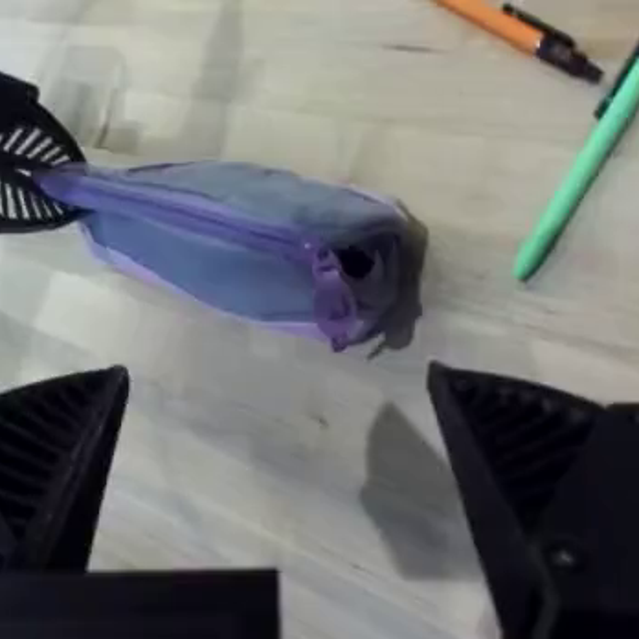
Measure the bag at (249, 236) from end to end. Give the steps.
Real size ≈ 19.1 cm
Edge pixels: (51, 171), (397, 286)
Apparent size = √((397 - 51)² + (286 - 171)²) = 365 px
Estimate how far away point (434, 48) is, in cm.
36.4
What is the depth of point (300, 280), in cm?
30.1
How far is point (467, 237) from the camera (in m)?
0.338
